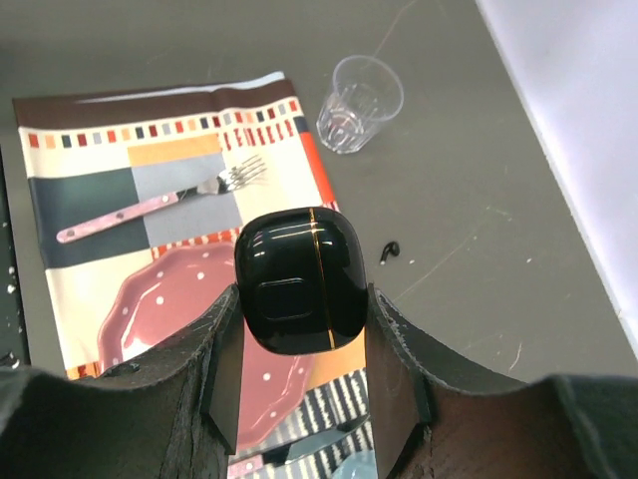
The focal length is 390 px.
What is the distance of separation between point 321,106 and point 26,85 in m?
0.326

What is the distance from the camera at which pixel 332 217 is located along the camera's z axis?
0.130 metres

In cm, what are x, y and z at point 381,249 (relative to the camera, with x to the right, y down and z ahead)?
(7.5, 0.9, 47.2)

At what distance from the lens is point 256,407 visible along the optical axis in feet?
1.210

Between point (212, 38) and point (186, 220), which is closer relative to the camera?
point (186, 220)

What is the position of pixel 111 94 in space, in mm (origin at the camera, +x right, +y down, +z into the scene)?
(-228, -163, 425)

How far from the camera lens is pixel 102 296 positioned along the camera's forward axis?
0.363 meters

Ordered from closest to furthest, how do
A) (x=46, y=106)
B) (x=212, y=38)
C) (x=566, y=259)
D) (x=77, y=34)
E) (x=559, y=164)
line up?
(x=46, y=106)
(x=77, y=34)
(x=212, y=38)
(x=566, y=259)
(x=559, y=164)

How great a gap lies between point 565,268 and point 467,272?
0.173 metres

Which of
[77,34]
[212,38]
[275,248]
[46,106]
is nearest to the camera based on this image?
[275,248]

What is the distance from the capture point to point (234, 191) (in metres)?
0.434

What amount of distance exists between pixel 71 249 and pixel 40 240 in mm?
28

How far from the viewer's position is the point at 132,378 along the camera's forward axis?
67mm

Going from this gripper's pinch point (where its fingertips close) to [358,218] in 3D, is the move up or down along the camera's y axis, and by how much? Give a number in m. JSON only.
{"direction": "up", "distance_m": 0.050}

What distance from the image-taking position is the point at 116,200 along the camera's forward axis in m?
0.394

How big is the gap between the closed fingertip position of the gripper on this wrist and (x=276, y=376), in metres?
0.261

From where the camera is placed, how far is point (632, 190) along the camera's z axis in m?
0.542

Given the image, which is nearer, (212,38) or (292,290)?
(292,290)

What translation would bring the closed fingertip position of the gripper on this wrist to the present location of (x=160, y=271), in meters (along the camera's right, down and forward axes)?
(-0.148, 0.008, 0.226)

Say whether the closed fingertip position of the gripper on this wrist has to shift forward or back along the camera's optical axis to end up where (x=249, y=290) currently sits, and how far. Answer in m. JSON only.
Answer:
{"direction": "back", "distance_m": 0.020}

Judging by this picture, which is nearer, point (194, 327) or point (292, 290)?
point (194, 327)

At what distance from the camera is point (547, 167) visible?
1.987 ft

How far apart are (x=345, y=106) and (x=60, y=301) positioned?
0.337 m

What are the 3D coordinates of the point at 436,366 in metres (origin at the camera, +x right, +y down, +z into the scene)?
(0.023, 0.025, 0.078)

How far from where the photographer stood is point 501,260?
52.4cm

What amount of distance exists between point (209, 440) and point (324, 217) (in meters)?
0.073

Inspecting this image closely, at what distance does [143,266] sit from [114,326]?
0.064m
